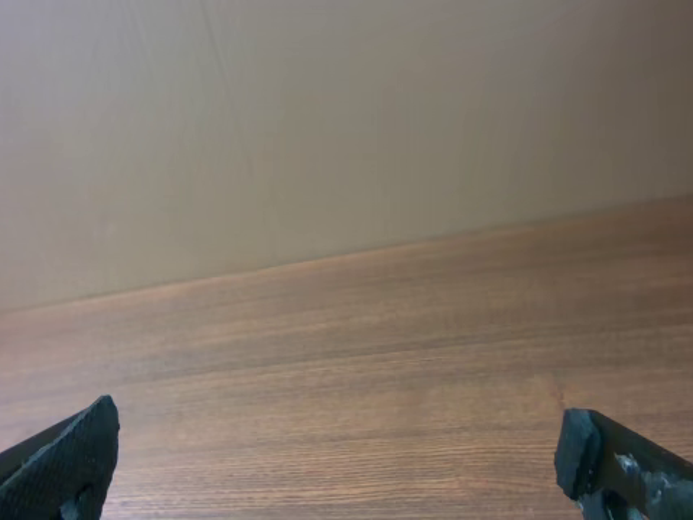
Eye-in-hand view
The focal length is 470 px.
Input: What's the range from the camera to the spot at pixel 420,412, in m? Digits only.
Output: 0.350
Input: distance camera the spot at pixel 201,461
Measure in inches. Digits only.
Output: 14.0
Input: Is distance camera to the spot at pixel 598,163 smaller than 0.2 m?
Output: no
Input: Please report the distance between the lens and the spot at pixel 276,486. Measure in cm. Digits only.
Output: 31.9
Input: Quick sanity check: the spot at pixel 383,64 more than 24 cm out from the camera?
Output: yes
